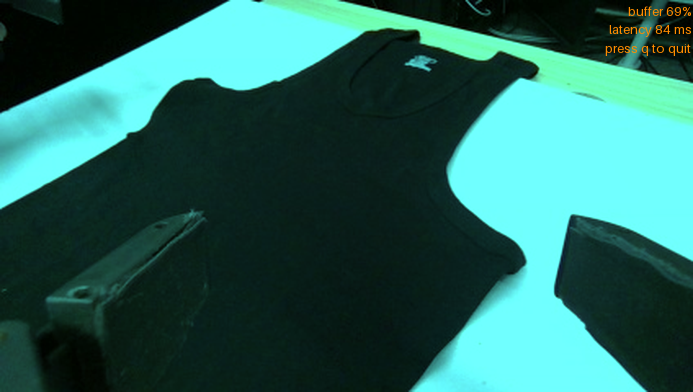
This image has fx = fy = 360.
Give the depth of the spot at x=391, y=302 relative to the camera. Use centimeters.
21.6

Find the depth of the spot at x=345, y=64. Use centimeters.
40.2

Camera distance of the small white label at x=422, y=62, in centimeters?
38.3

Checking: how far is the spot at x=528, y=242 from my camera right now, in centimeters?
23.0

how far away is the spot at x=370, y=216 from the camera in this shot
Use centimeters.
26.0

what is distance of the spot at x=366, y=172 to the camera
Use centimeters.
28.8

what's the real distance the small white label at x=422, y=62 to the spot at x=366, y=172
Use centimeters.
17.0

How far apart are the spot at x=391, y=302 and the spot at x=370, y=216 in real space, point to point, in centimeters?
6.7

